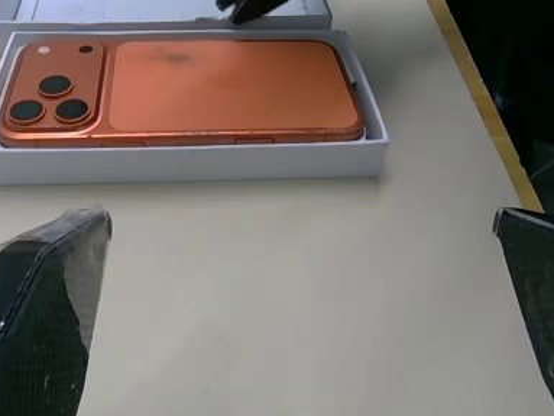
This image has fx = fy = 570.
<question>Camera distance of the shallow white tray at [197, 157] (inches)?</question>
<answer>Approximately 9.1 in</answer>
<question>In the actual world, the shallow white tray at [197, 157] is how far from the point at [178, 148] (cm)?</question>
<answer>Approximately 0.8 cm</answer>
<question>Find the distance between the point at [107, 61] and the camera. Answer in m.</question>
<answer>Approximately 0.263 m</answer>
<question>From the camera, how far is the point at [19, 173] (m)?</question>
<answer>Approximately 0.223 m</answer>
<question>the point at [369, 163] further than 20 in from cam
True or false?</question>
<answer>False</answer>
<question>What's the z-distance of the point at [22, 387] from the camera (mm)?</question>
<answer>Approximately 63 mm</answer>
